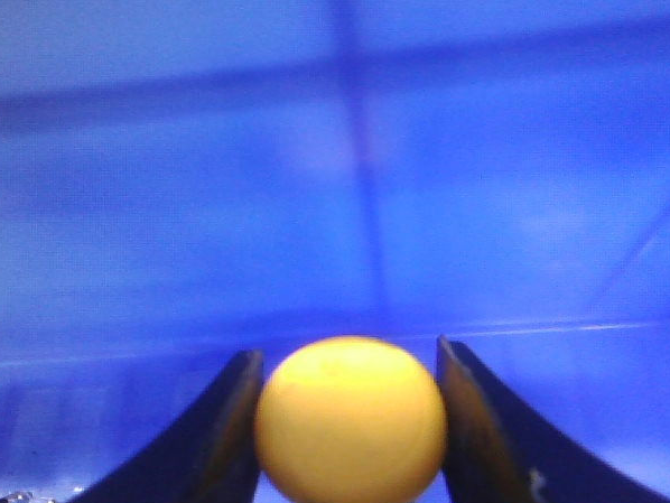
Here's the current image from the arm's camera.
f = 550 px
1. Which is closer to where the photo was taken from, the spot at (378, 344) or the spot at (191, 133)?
The spot at (191, 133) is nearer.
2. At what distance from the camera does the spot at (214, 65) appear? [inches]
3.2 inches or so.
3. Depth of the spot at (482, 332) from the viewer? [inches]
It's 7.3 inches away.
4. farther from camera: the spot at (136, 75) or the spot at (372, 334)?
My answer is the spot at (372, 334).
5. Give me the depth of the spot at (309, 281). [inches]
I'd estimate 6.0 inches.
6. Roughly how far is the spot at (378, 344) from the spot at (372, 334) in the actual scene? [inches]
Roughly 2.9 inches.
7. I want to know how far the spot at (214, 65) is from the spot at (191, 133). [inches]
The distance is about 0.7 inches.
